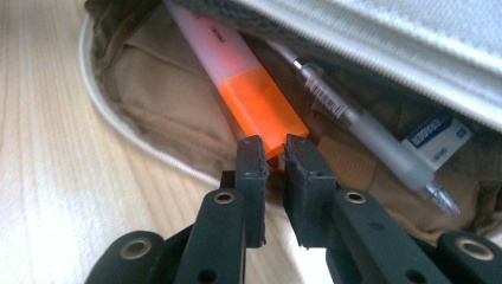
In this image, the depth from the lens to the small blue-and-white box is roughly 5 inches.
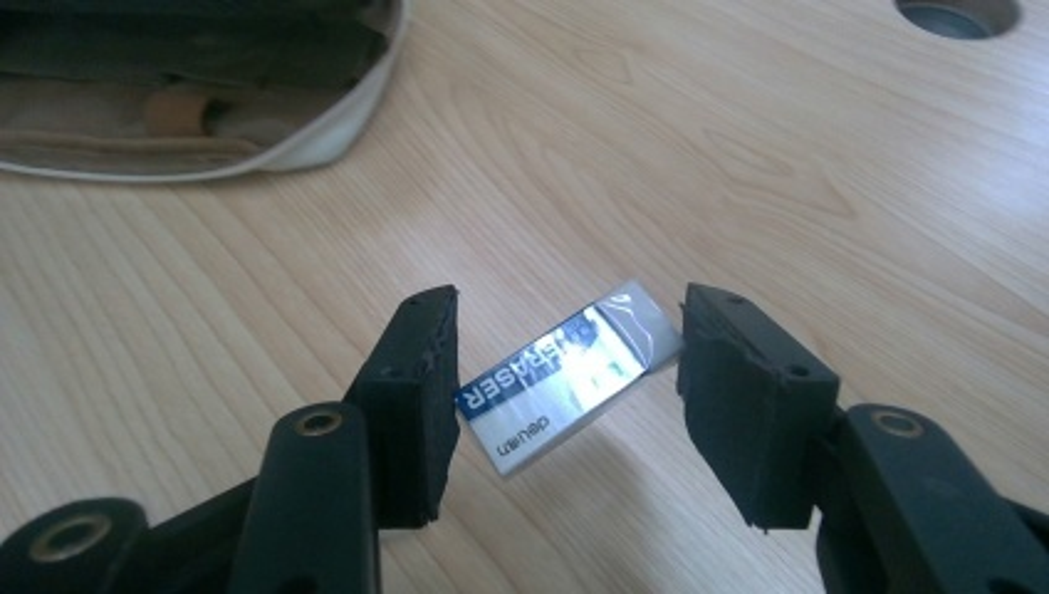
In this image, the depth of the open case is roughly 8 inches.
